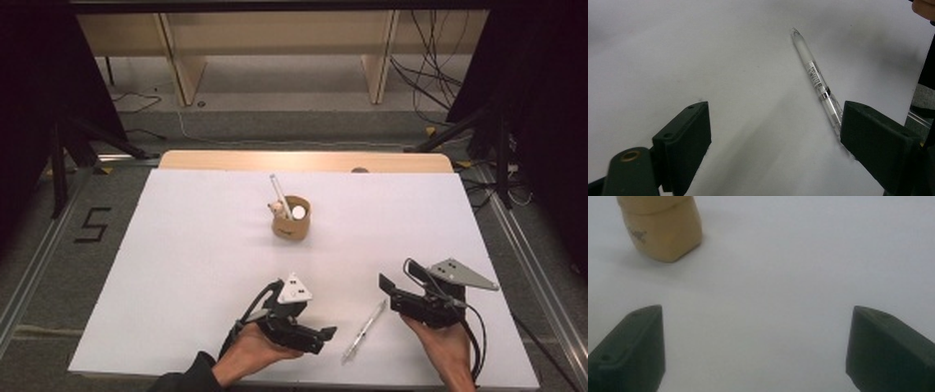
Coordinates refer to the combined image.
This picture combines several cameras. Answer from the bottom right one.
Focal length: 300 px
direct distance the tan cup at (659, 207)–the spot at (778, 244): 0.12 m
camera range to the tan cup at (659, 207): 0.27 m
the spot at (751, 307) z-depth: 0.25 m
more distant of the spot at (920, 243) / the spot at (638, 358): the spot at (920, 243)
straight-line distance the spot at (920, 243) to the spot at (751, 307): 0.17 m
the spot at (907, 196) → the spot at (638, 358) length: 0.37 m
